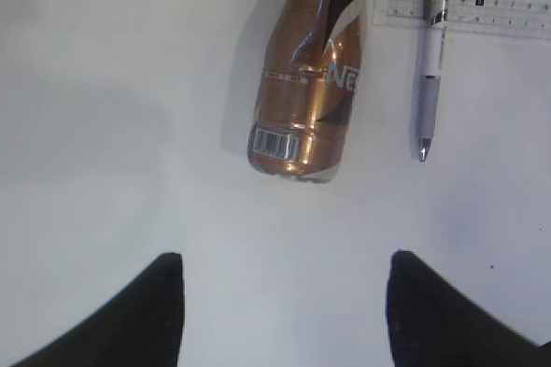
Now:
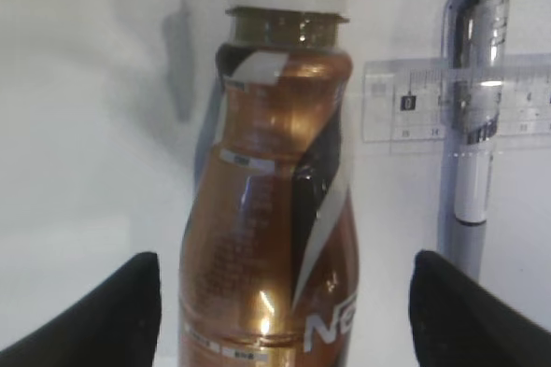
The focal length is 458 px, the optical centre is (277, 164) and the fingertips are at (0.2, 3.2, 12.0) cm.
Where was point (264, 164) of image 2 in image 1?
out of view
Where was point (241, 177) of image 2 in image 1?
out of view
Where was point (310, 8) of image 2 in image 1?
out of view
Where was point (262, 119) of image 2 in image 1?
out of view
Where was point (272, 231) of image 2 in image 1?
[318, 13]
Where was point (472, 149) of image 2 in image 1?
[432, 28]
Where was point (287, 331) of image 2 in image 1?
[318, 67]
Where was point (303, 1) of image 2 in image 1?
out of view
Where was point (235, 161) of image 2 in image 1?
out of view
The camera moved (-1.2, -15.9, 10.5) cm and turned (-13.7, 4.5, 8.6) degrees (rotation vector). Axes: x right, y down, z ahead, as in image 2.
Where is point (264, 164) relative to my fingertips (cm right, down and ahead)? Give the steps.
Same point in image 1: out of view, so can't triangulate
Depth by eye: about 12.0 cm
Right of the camera = (x - centre x) * depth / focal length = (264 - 277) * 12.0 / 458 = -0.3 cm
Down from the camera = (y - centre y) * depth / focal length = (164 - 164) * 12.0 / 458 = 0.0 cm
From the fingertips = (right, down, depth) - fingertips = (-0.3, 0.0, 12.0) - (0.2, 3.2, 12.0) = (-0.5, -3.2, 0.0) cm
Between the fingers? no
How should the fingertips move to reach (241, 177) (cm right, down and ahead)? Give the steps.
Same point in image 1: out of view, so can't triangulate
Depth by eye: about 12.3 cm
Right of the camera = (x - centre x) * depth / focal length = (241 - 277) * 12.3 / 458 = -1.0 cm
Down from the camera = (y - centre y) * depth / focal length = (177 - 164) * 12.3 / 458 = 0.3 cm
From the fingertips = (right, down, depth) - fingertips = (-1.0, 0.3, 12.3) - (0.2, 3.2, 12.0) = (-1.2, -2.9, 0.3) cm
Between the fingers? no
